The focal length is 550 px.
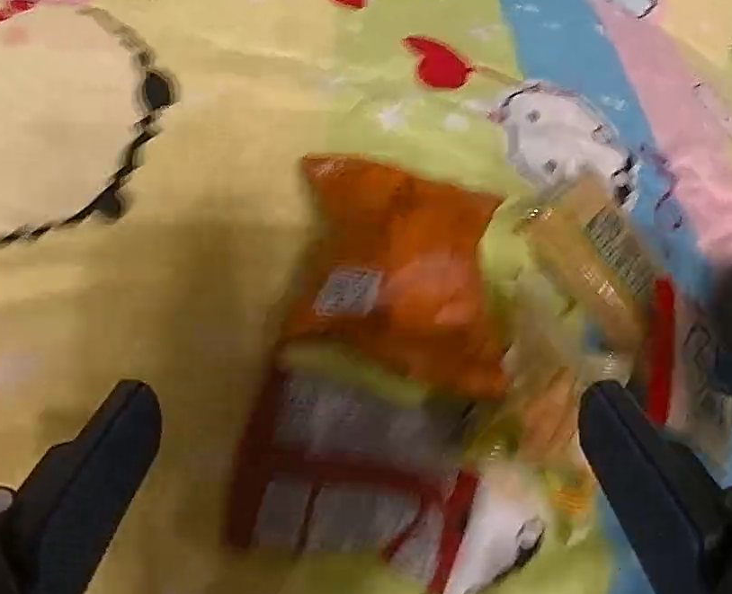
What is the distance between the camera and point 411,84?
266 millimetres

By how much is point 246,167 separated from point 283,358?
79 mm

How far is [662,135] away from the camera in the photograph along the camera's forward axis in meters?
0.358

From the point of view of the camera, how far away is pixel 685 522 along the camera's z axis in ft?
0.213

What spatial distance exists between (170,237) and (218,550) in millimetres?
105

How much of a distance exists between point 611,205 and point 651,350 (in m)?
0.080

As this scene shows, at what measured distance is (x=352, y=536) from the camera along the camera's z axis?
0.500ft

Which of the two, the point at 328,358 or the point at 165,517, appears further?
the point at 328,358

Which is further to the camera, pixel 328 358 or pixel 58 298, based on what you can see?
pixel 328 358

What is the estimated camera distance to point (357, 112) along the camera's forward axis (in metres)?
0.242

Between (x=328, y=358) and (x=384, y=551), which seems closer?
(x=384, y=551)

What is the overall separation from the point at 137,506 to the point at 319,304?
8.3 centimetres

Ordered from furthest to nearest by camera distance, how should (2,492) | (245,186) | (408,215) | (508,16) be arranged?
(508,16) > (245,186) > (408,215) > (2,492)

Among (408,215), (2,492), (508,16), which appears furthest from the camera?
(508,16)

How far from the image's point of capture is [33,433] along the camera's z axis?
135 millimetres

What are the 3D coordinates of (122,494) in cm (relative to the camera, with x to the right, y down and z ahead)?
(-4.6, 3.8, 9.3)

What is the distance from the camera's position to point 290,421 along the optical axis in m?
0.167

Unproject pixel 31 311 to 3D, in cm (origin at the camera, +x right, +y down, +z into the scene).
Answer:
(-10.3, 0.7, 14.9)

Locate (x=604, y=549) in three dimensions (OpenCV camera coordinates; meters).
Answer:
(0.095, 0.105, 0.193)

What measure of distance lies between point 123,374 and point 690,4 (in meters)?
0.644

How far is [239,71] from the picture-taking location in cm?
22.5

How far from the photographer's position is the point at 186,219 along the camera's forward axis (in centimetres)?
18.9

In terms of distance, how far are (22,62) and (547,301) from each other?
0.248 metres
